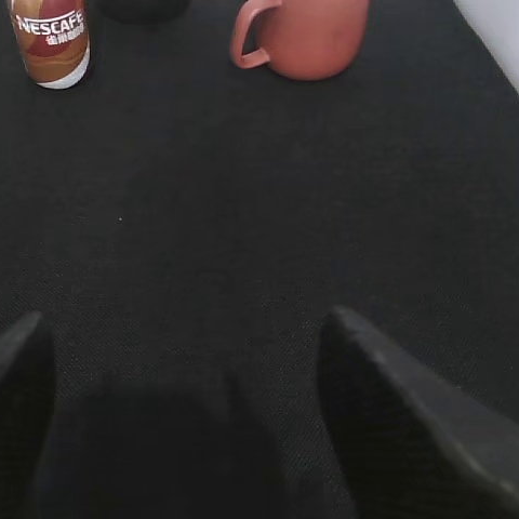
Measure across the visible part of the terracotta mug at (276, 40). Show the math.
Actual size ≈ 9.4 cm
Opposite edges: (231, 40), (361, 40)
Size in pixels = 361 − 231 = 130 px
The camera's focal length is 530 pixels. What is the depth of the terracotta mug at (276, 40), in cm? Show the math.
Depth = focal length × actual size / size in pixels = 530 × 9.4 / 130 = 38.3 cm
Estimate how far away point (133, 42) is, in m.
0.416
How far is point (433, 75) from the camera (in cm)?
39.2
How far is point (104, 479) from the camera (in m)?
0.233
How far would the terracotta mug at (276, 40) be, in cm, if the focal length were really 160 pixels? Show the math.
Depth = focal length × actual size / size in pixels = 160 × 9.4 / 130 = 11.6 cm
